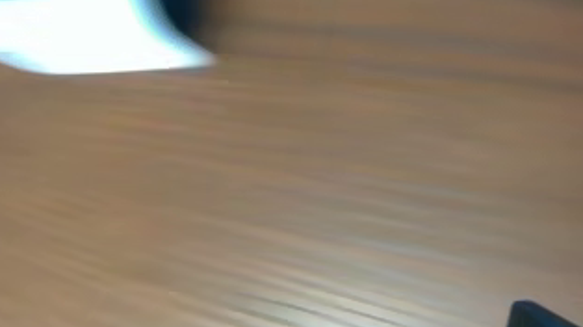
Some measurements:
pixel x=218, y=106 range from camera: 25.7 centimeters
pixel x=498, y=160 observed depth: 21.2 centimeters
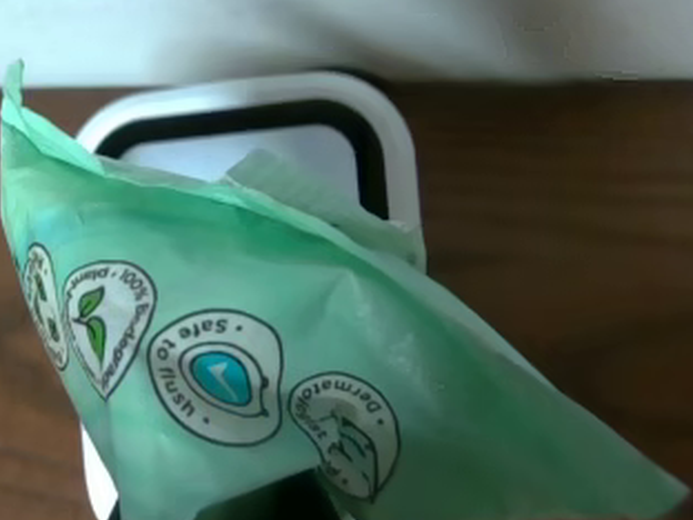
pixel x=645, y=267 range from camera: 25.4 centimeters
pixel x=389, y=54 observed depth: 25.1 centimeters
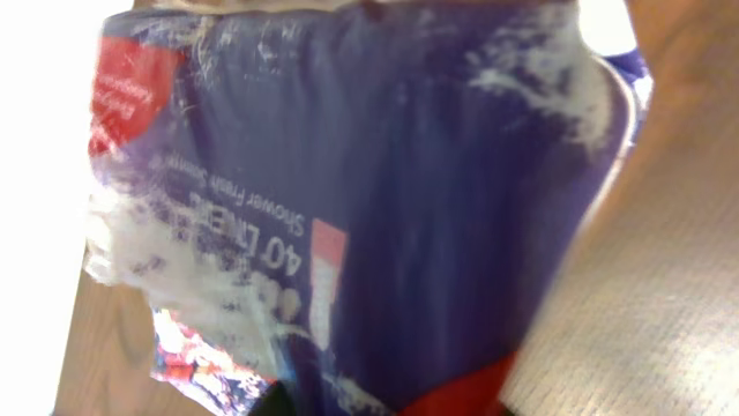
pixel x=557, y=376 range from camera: 19.7 centimeters
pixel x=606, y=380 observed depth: 18.8 centimeters
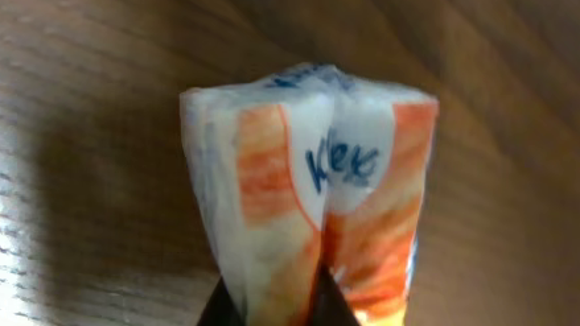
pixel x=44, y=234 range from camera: 8.6 centimeters
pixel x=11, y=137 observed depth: 8.0 centimeters
